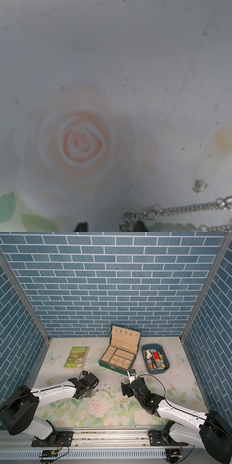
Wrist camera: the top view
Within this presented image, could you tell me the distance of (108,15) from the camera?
4.20 inches

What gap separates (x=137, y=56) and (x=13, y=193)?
117 millimetres

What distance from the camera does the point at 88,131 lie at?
10.8cm

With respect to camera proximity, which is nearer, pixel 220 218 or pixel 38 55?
pixel 220 218

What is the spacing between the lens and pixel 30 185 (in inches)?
4.54

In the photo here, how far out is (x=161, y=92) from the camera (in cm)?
10.1

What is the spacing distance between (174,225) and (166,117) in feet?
0.187

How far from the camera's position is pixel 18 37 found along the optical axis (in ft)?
0.386

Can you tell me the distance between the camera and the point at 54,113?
113mm

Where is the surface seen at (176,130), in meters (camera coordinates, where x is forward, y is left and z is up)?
(0.099, -0.033, -0.008)

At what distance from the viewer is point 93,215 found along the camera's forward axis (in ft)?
0.351

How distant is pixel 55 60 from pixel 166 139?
8.2 centimetres

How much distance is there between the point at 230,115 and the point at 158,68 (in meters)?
0.044

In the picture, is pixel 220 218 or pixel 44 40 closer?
pixel 220 218

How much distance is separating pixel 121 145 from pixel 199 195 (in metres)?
0.049

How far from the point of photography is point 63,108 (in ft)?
0.366

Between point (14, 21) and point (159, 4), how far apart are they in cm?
9.3

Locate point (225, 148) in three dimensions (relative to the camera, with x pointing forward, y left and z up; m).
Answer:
(0.094, -0.058, -0.016)

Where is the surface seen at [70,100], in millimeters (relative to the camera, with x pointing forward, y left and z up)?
(111, 29, 9)

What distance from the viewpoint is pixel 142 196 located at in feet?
0.334
